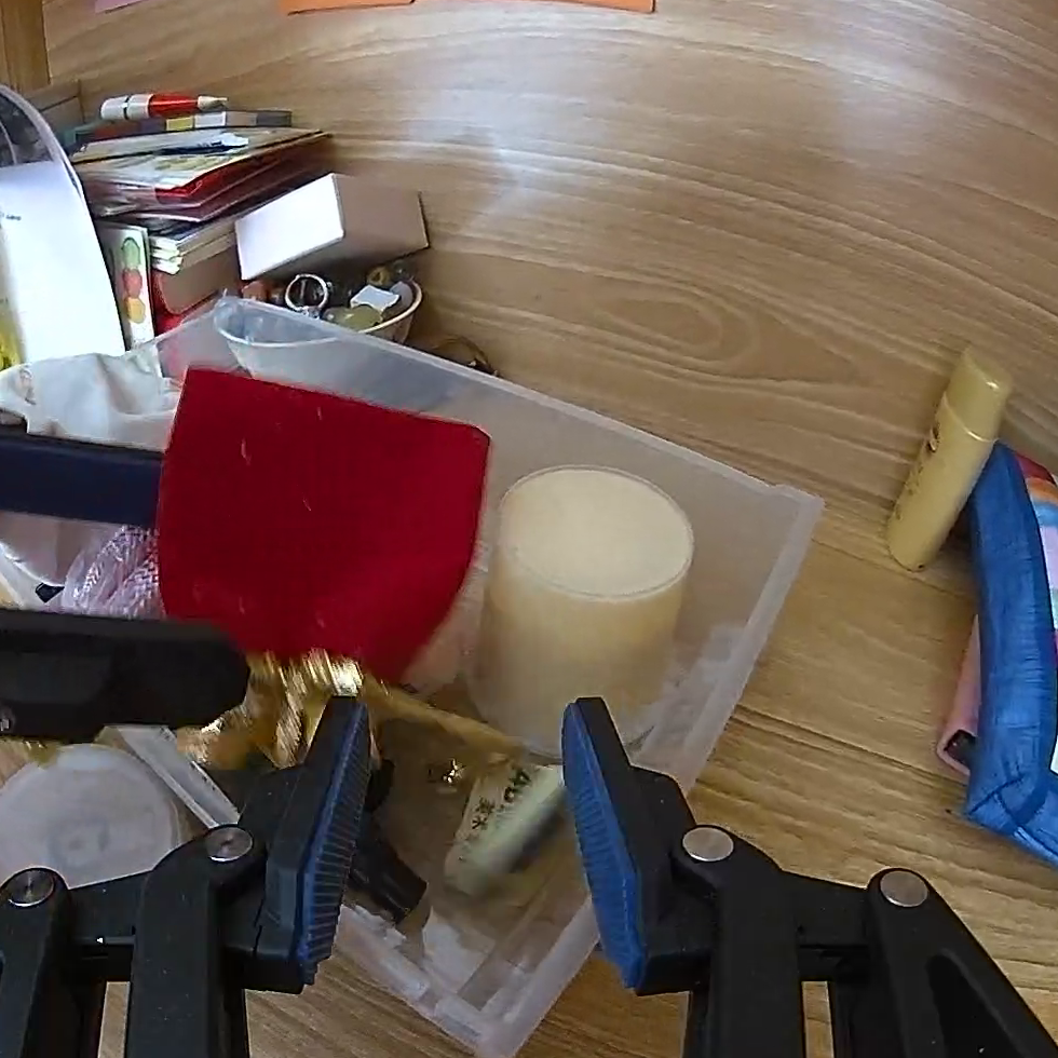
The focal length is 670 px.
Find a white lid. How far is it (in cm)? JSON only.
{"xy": [90, 814], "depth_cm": 15.0}
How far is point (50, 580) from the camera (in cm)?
15.7
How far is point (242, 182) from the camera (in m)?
0.290
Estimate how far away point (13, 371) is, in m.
0.167
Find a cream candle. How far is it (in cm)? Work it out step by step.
Location: (593, 551)
Edge pixels: (484, 596), (675, 627)
Span in the image = √((675 - 484)² + (627 - 596)²) = 193 px
Physical span ≈ 5.1 cm
Distance from the camera = focal length × physical span / span in the image = 670 × 5.1 / 193 = 17.7 cm
